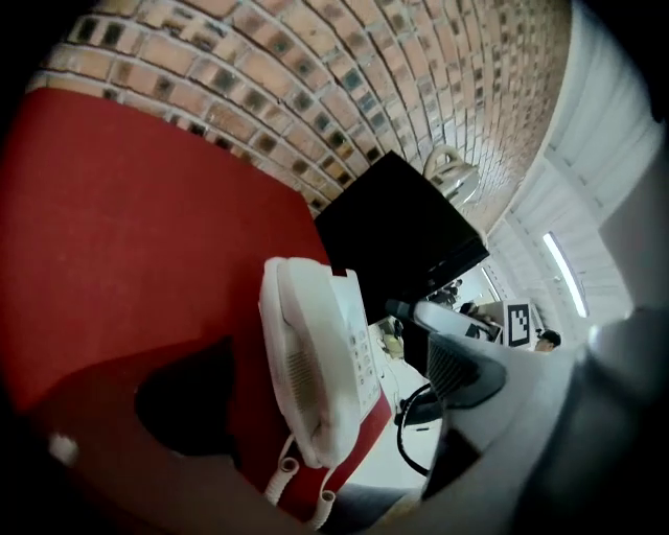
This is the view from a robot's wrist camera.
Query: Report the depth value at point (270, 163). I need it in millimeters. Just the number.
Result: 372
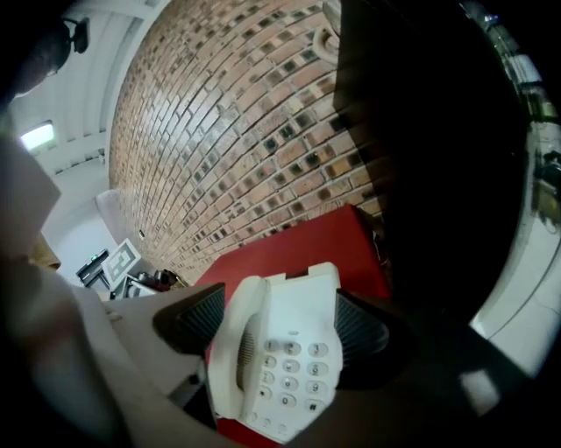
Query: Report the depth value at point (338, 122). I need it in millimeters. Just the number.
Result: 347
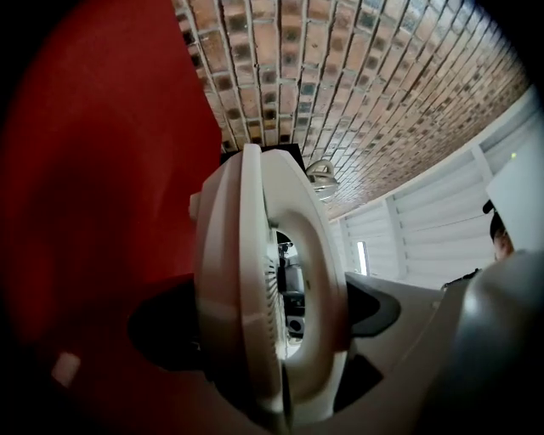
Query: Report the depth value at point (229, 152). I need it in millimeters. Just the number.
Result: 556
